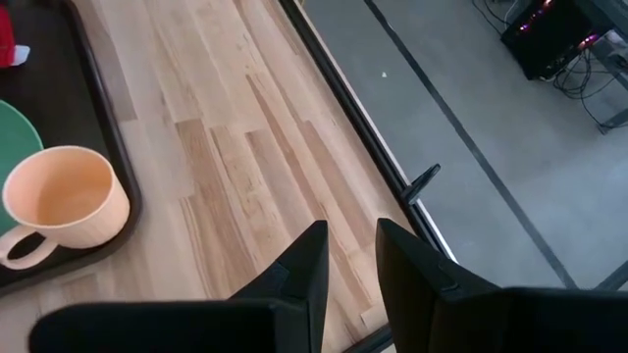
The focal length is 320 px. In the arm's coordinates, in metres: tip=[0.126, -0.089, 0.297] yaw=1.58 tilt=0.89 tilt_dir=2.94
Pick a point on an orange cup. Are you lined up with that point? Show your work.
Orange cup: at (64, 196)
Spot straight below the gripper: (262, 317)
Error right in the image ≈ -0.229 m
Error up in the image ≈ 0.111 m
Image right, in the arm's axes = (cos(yaw), sin(yaw)) = (cos(1.58), sin(1.58)) = (-0.009, 1.000)
Image up, in the arm's axes = (-sin(yaw), cos(yaw)) = (-1.000, -0.009)
Move = error right * image right + error up * image up = -0.229 * (-0.009, 1.000) + 0.111 * (-1.000, -0.009) = (-0.109, -0.230) m
Goal = tip + move = (0.126, -0.089) + (-0.109, -0.230) = (0.017, -0.319) m
Distance to move = sqrt((-0.109)^2 + (-0.230)^2) = 0.255 m
Lined up (within 0.02 m)? 0.255 >= 0.02, so no
